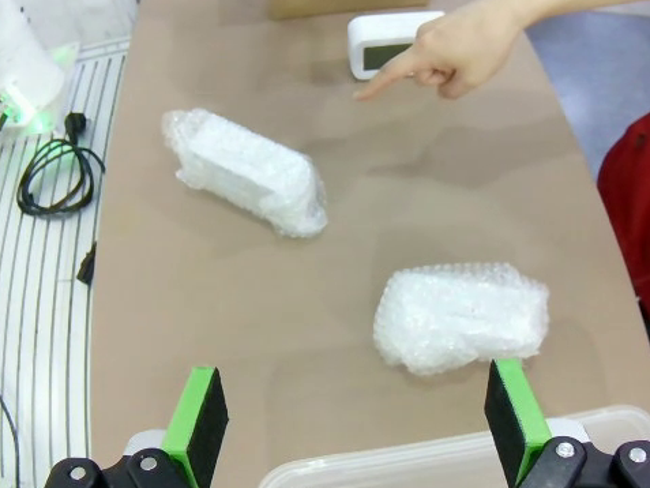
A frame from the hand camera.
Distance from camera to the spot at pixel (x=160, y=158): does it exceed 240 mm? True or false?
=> True
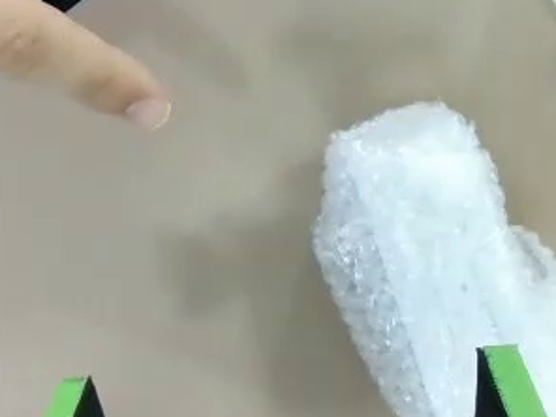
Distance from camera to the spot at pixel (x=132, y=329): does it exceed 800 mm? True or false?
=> False
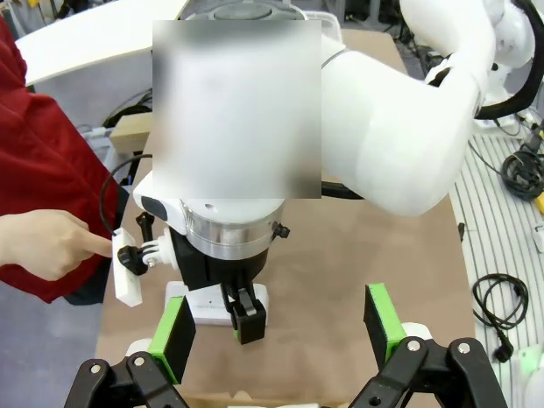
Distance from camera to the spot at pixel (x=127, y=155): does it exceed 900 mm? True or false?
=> True
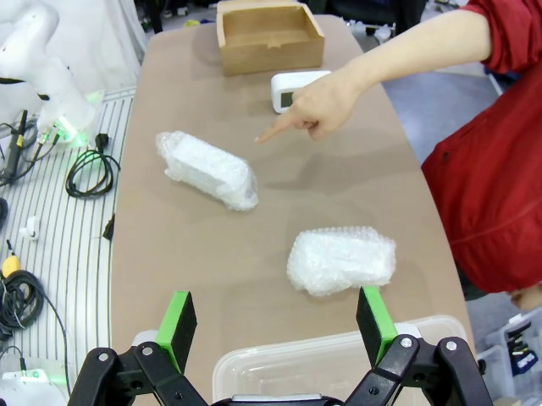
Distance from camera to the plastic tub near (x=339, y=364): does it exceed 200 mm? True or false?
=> True
